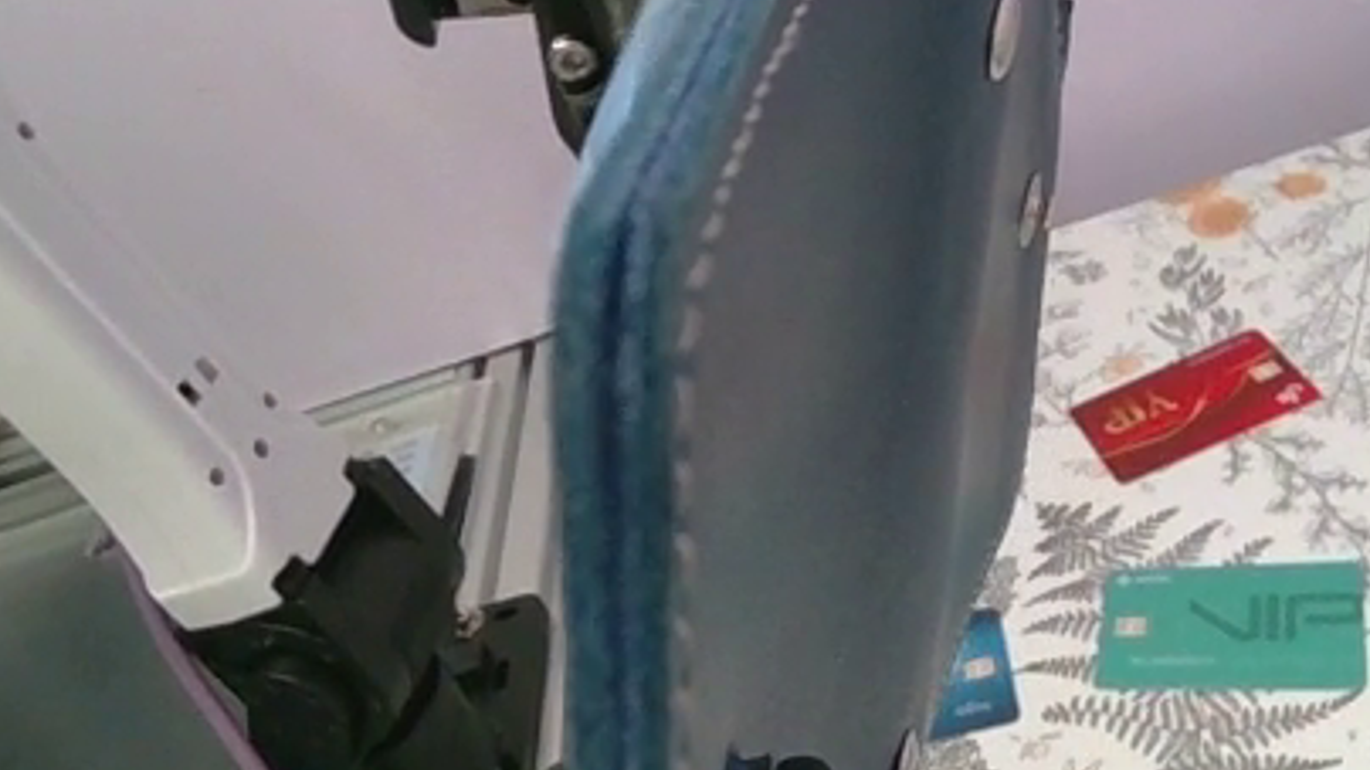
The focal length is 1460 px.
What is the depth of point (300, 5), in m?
0.704
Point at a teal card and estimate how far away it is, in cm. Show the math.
Position in the image: (1205, 625)
Opposite edges: (1107, 627), (1364, 627)
Size in pixels = 1364 - 1107 = 257 px
Actual size ~ 8.3 cm
Depth = focal length * actual size / size in pixels = 1460 * 8.3 / 257 = 47.2 cm
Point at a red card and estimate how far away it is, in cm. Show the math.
Position in the image: (1236, 388)
Opposite edges: (1094, 447), (1290, 363)
Size in pixels = sqrt((1290 - 1094)**2 + (447 - 363)**2) = 213 px
Actual size ~ 8.4 cm
Depth = focal length * actual size / size in pixels = 1460 * 8.4 / 213 = 57.6 cm
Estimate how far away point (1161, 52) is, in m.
0.710
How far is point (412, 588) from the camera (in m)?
0.486
